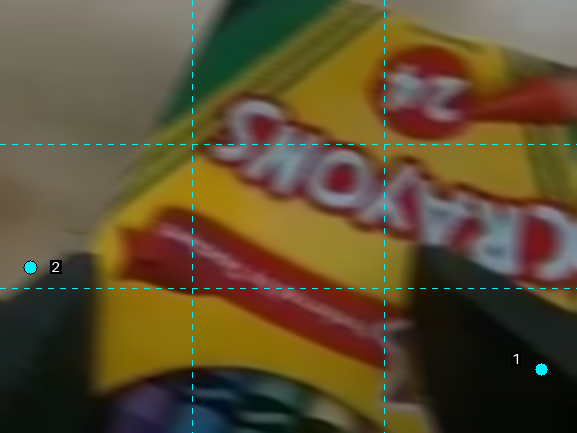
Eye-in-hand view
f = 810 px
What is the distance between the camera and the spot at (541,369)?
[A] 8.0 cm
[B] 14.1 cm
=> A
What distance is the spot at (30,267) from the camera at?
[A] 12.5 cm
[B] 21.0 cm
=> A
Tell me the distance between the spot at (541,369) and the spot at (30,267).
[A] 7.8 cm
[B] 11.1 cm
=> A
